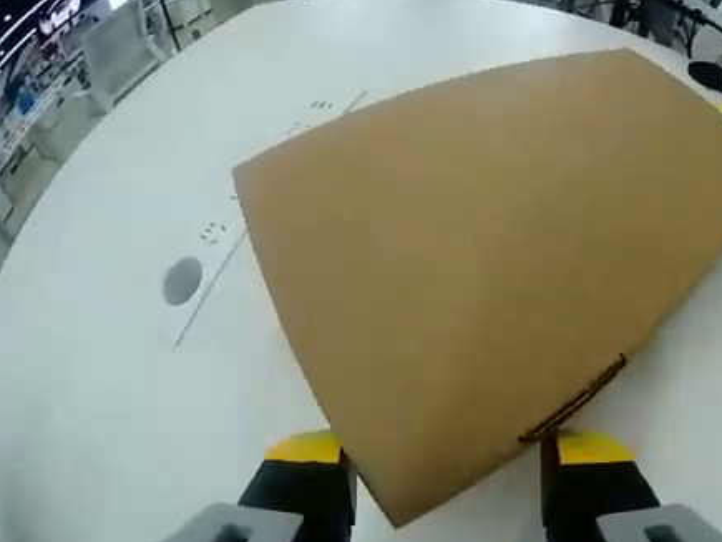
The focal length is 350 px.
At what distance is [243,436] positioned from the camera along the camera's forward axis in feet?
0.599

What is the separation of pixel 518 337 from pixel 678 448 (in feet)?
0.515

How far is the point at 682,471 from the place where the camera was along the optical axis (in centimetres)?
10.9

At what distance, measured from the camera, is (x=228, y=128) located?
0.352 metres

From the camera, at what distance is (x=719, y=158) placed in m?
0.108

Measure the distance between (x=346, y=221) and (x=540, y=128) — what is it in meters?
0.096

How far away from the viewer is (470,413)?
0.275 ft

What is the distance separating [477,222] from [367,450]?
0.080 m

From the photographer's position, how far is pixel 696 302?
15.6cm

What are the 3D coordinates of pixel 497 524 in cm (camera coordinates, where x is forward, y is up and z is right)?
(13.1, -12.8, 6.0)

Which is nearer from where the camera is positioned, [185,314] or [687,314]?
[687,314]

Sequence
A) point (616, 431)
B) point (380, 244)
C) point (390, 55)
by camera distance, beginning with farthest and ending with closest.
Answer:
point (390, 55) → point (616, 431) → point (380, 244)

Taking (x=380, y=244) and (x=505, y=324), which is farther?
(x=380, y=244)

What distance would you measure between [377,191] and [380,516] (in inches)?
6.08

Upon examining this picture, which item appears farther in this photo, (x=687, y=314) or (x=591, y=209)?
(x=687, y=314)

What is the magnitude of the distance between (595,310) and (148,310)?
11.52 inches

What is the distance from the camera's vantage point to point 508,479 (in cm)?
14.2

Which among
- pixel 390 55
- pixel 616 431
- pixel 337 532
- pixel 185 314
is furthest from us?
pixel 390 55

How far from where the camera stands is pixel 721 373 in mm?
127

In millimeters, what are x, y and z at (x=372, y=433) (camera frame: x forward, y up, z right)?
(86, -43, 1)

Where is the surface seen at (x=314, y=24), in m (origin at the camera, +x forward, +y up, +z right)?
(0.506, 0.431, -0.110)

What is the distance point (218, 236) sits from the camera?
10.47 inches

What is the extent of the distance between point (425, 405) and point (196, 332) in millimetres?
192
